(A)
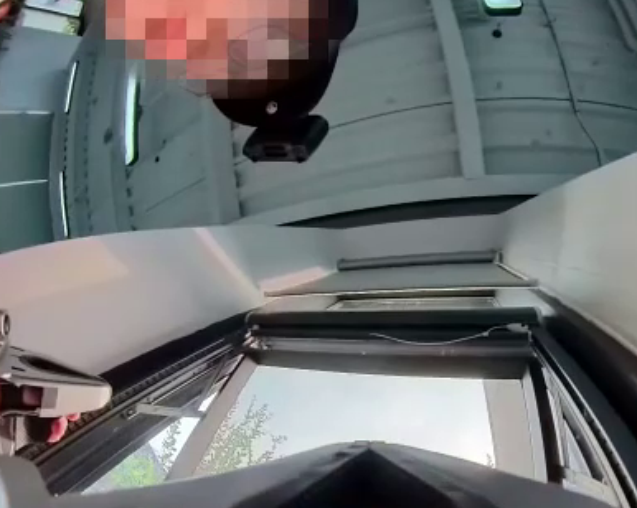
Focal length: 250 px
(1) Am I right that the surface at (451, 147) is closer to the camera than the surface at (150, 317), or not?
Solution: No
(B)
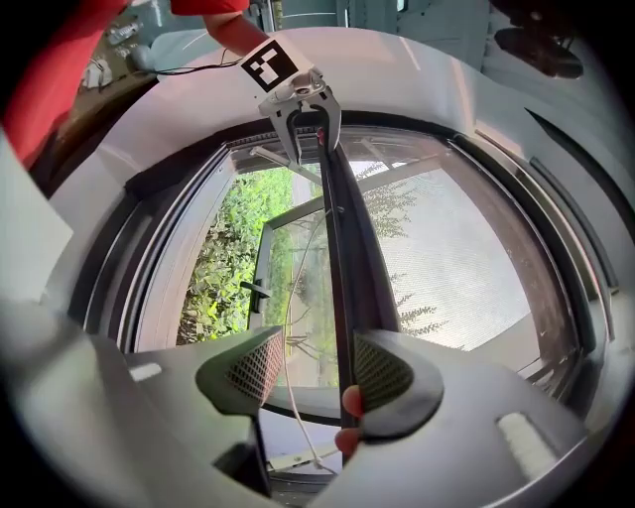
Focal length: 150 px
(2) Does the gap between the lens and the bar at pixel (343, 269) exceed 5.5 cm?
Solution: Yes
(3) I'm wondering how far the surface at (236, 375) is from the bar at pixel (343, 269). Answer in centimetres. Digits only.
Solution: 10
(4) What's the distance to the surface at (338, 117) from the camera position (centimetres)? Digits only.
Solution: 18
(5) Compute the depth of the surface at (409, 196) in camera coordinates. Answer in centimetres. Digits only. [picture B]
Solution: 42
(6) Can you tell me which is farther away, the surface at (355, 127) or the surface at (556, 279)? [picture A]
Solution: surface at (355, 127)
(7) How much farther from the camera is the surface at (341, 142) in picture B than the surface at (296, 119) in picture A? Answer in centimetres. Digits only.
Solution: 13
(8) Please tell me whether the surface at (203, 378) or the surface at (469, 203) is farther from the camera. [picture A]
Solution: surface at (469, 203)
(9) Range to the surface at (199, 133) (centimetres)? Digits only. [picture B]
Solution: 33
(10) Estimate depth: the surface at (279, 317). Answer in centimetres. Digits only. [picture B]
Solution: 45
